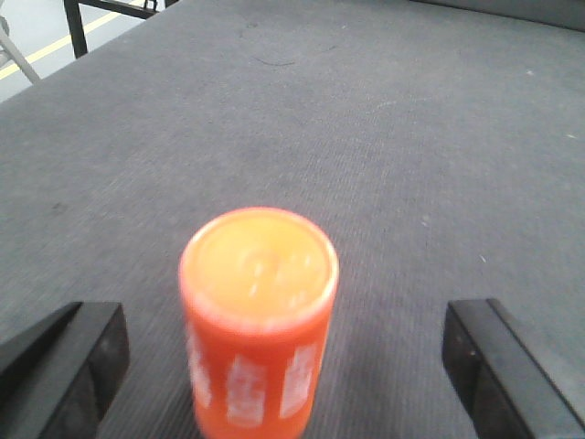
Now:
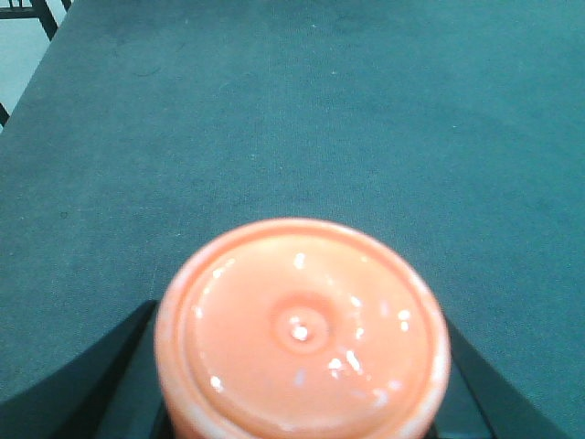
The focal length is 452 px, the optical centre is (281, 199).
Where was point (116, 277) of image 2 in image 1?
[29, 315]
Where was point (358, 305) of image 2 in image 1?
moved
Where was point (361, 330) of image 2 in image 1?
moved
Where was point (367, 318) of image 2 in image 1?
moved
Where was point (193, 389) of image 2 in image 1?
moved
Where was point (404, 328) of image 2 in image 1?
moved
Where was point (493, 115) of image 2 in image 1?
out of view
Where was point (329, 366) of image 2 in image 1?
moved
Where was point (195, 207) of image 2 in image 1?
hidden
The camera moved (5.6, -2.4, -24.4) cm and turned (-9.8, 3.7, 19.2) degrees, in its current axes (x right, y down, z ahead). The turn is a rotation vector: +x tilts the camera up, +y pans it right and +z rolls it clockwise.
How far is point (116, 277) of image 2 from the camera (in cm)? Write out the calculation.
Match in image 1: (29, 315)
Lens distortion: small
Without the rotation = (29, 315) rotated by (9.8, -3.7, -19.2) degrees = (42, 319)
Disparity in x = 42 - 116 = -74 px
Pixels from centre = 42 - 281 = -239 px
Depth = (focal length * move right - pixels from centre * move ahead) / disparity = (452 * 5.6 - (-239) * (-24.4)) / (-74) = (2531.2 - 5831.6) / (-74) = -3300.4 / (-74) = 44.6 cm
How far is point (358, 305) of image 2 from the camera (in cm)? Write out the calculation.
Match in image 1: it moved, so can't triangulate
Depth ~ 8.5 cm
